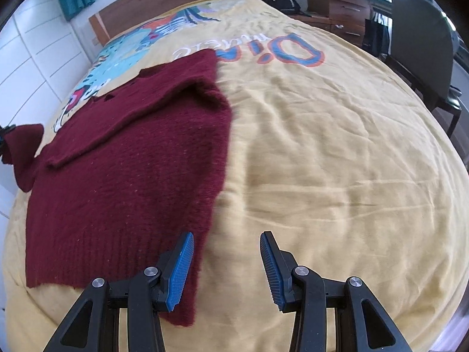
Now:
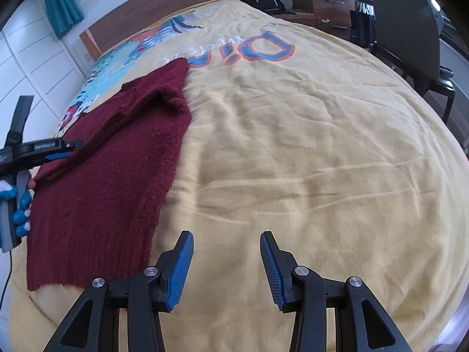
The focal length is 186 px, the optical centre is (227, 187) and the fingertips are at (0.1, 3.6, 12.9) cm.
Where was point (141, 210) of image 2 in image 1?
[194, 213]
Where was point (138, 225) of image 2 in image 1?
[190, 230]
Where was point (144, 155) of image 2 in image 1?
[182, 149]
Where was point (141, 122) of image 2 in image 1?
[171, 112]
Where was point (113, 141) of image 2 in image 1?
[136, 129]
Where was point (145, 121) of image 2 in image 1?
[177, 112]
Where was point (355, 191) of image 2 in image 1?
[387, 203]
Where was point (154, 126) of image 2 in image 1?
[190, 118]
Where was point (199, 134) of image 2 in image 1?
[244, 133]
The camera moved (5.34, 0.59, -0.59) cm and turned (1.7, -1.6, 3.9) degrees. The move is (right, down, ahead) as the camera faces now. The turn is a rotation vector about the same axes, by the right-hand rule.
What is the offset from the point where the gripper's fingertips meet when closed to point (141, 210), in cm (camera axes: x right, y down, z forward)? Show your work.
In image 1: (194, 213)
Lens distortion: too large to triangulate
Depth by eye: about 14.8 cm
Right of the camera: about -7.4 cm
Down from the camera: about 2.0 cm
From the fingertips = (right, down, depth) - fingertips = (-7.4, 2.0, 14.8) - (0.1, 3.6, 12.9) = (-7.5, -1.6, 1.9) cm
Between the fingers? no
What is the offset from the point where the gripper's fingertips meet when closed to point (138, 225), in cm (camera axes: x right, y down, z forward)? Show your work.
In image 1: (190, 230)
Lens distortion: too large to triangulate
Depth by eye: about 14.3 cm
Right of the camera: about -7.6 cm
Down from the camera: about 3.3 cm
From the fingertips = (right, down, depth) - fingertips = (-7.6, 3.3, 14.3) - (0.1, 3.6, 12.9) = (-7.7, -0.3, 1.4) cm
Between the fingers? no
